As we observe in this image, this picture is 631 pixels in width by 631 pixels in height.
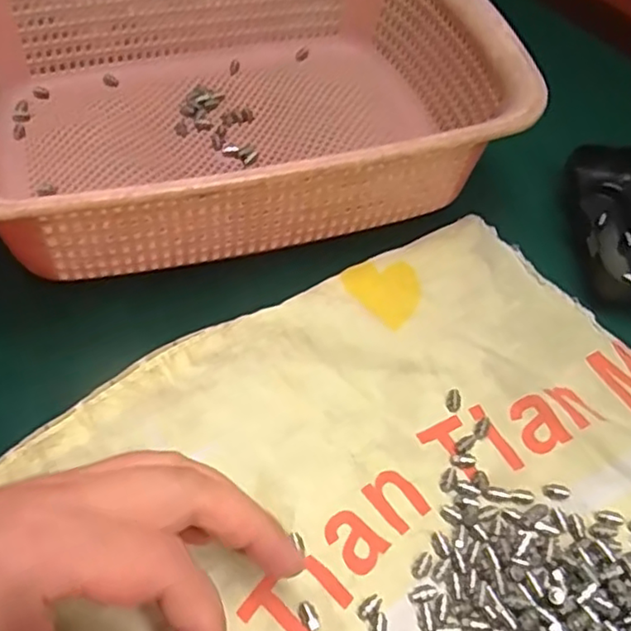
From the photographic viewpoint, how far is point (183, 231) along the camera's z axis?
0.293m

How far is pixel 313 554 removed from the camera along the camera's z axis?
24.9cm

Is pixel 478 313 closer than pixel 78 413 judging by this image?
No

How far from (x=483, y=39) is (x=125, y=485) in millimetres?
297

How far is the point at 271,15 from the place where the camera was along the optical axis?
17.12 inches

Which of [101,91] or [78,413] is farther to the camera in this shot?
[101,91]

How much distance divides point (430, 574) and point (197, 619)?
10.4 centimetres

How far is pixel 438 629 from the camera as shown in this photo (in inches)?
9.22

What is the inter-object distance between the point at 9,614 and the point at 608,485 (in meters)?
0.238

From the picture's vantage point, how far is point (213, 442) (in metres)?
0.272

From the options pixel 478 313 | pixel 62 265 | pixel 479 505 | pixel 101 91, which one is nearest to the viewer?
pixel 479 505

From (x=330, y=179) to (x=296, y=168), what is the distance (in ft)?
0.089

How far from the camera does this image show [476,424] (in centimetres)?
29.2

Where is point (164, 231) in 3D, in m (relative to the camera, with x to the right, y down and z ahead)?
(-0.068, -0.038, 0.290)

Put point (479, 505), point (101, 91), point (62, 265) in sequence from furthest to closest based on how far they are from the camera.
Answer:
point (101, 91) > point (62, 265) > point (479, 505)

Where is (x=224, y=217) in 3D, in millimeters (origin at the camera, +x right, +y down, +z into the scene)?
(-42, -44, 295)

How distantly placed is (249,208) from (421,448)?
0.434ft

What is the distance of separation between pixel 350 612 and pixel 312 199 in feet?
0.591

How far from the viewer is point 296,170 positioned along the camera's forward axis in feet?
0.899

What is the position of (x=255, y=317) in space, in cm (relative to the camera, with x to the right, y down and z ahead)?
(-2.8, 0.1, 29.8)

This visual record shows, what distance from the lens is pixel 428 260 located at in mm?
344

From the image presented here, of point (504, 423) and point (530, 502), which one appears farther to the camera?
point (504, 423)

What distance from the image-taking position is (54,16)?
386mm
